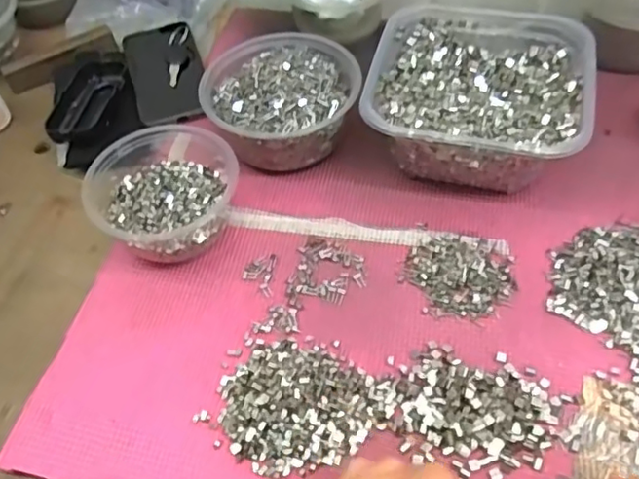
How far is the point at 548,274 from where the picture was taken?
0.45 m

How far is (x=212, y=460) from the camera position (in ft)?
1.27

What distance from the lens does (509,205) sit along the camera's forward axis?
0.50 meters

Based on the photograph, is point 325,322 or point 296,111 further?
point 296,111

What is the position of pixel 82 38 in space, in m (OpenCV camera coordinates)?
(-0.259, -0.220, 0.660)

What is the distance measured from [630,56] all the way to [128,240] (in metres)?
0.48

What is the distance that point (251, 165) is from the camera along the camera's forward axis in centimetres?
51.9

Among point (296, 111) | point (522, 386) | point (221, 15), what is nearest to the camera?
point (522, 386)

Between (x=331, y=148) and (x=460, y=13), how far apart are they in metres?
0.17

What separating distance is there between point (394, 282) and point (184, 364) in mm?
166

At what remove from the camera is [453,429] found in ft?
1.26

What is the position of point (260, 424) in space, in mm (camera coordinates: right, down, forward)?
(-38, 120, 391)

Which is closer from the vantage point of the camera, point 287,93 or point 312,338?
point 312,338

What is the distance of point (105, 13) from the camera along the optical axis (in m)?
0.69

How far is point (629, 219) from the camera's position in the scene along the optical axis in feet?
1.57

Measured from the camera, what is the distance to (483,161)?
0.47m

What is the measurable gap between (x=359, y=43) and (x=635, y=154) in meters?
0.28

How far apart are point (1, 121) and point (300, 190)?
31.6cm

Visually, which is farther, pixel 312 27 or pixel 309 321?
pixel 312 27

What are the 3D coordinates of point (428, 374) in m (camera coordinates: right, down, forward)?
(0.073, 0.091, 0.407)

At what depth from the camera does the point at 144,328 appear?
0.45 meters

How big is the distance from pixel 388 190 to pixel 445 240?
0.237 ft

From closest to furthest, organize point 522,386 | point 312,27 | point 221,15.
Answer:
point 522,386 → point 312,27 → point 221,15
